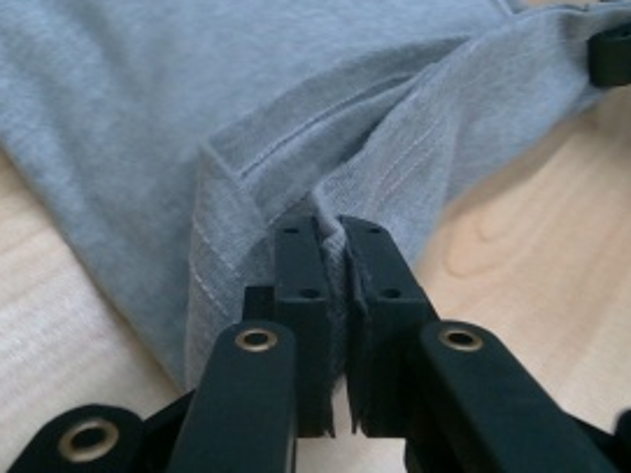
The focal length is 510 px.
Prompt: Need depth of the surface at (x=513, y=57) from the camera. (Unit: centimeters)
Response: The camera is 17.7 cm from the surface at (x=513, y=57).

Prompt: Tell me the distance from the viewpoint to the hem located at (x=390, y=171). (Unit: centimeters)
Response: Somewhere near 13.7 cm.

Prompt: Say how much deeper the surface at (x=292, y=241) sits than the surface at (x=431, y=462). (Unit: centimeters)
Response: About 2.6 cm.

